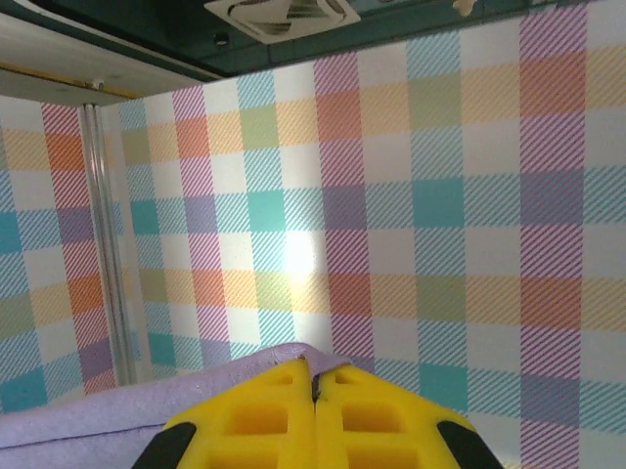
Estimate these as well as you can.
[INFO] farther of the spot at pixel (121, 37) and the spot at pixel (568, 158): the spot at pixel (121, 37)
[INFO] the spot at pixel (425, 336) depth estimate: 72 cm
[INFO] distance between the spot at pixel (568, 158) and the spot at pixel (425, 336): 38 cm
[INFO] farther object (the spot at pixel (92, 95) | the spot at pixel (335, 410)): the spot at pixel (92, 95)
